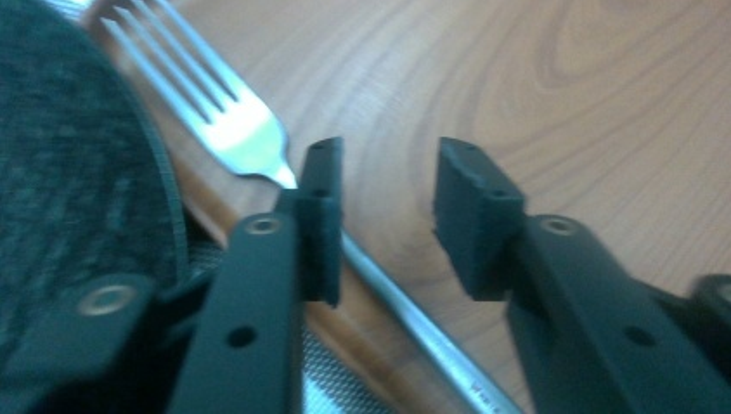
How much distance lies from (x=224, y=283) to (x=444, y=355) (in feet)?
0.277

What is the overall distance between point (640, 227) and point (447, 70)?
0.094 metres

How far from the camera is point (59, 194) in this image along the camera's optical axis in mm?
105

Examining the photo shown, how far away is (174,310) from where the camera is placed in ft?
0.216

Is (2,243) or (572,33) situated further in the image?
(572,33)

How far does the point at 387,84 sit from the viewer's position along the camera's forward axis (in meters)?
0.135

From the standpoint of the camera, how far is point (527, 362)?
0.071 m

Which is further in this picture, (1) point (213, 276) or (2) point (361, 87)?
(2) point (361, 87)

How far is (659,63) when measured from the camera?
15.2 cm

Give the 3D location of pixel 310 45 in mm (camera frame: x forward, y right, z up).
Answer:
(134, -20, 58)

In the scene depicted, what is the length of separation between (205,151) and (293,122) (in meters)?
0.031

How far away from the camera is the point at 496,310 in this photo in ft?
0.421

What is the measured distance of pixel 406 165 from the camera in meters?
0.132

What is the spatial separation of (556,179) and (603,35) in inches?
2.56

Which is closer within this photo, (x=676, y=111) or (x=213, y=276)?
(x=213, y=276)

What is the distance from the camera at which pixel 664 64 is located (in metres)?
0.152

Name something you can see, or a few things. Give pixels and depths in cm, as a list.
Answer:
- brown wooden tray (518, 85): 14.2 cm
- silver fork (232, 127): 12.5 cm

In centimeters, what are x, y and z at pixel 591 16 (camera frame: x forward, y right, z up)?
(15.0, 9.1, 7.7)
